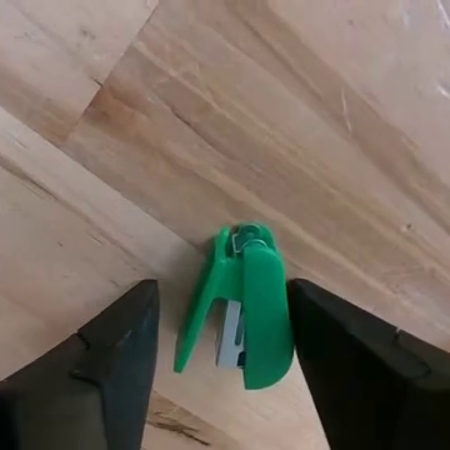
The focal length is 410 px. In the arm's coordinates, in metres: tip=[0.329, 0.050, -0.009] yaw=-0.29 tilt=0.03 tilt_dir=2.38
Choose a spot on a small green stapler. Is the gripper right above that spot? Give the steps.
Small green stapler: at (239, 306)
Spot straight below the gripper: (227, 295)
Error right in the image ~ 0.002 m
Error up in the image ~ 0.005 m, ignoring height (the point only appears below the landing spot because of the viewpoint)
Image right, in the arm's axes = (cos(yaw), sin(yaw)) = (cos(-0.29), sin(-0.29)) = (0.958, -0.286)
Image up, in the arm's axes = (-sin(yaw), cos(yaw)) = (0.286, 0.958)
Move = error right * image right + error up * image up = 0.002 * (0.958, -0.286) + 0.005 * (0.286, 0.958) = (0.003, 0.004) m
Goal = tip + move = (0.329, 0.050) + (0.003, 0.004) = (0.332, 0.054) m
Distance to move = sqrt(0.003**2 + 0.004**2) = 0.005 m
Lined up (within 0.02 m)? 0.005 < 0.02, so yes
